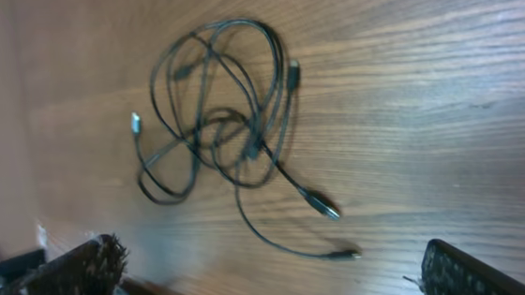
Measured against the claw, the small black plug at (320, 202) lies right.
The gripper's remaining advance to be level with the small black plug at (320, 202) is 0.20 metres.
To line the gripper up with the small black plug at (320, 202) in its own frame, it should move 0.04 metres to the right and 0.12 metres down.
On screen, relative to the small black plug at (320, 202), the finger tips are lower.
